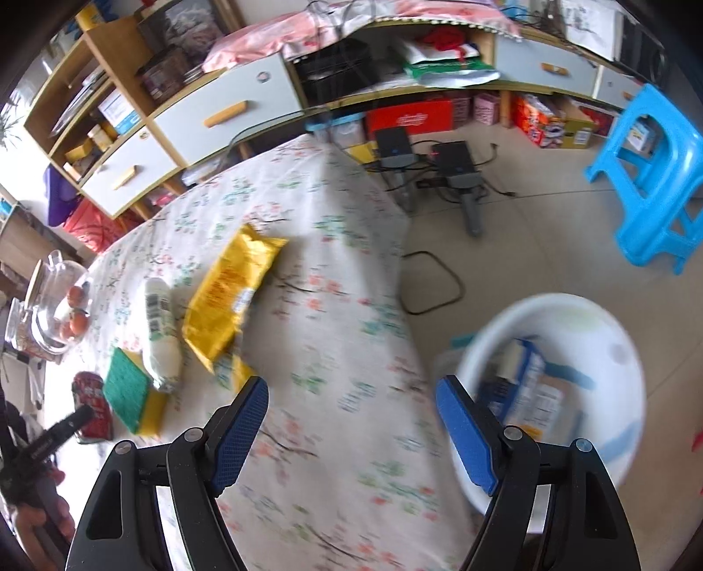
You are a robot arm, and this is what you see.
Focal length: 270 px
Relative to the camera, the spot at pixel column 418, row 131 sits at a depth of 72.0 centimeters.
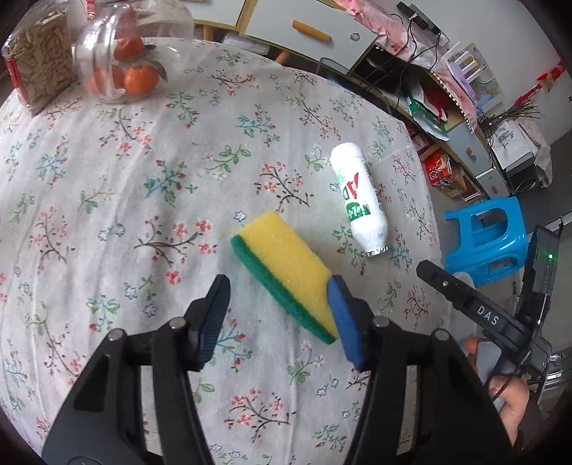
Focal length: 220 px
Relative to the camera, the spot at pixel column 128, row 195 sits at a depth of 14.0 centimeters.
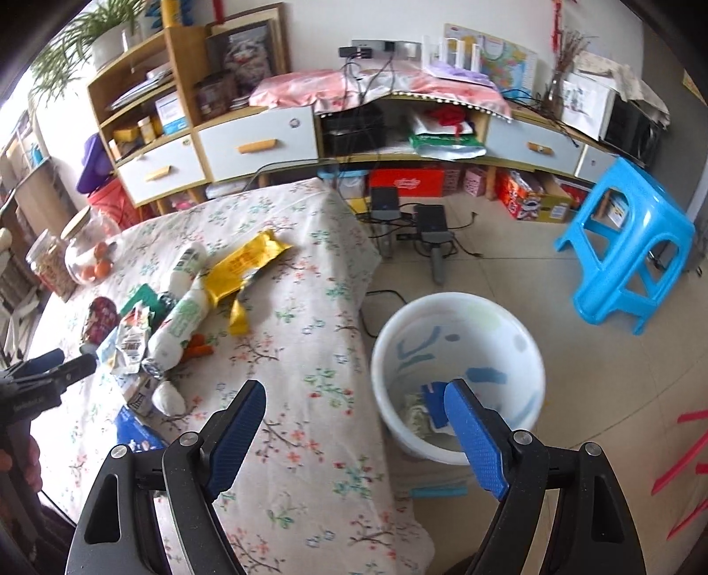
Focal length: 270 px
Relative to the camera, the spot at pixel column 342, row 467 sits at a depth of 19.7 centimeters.
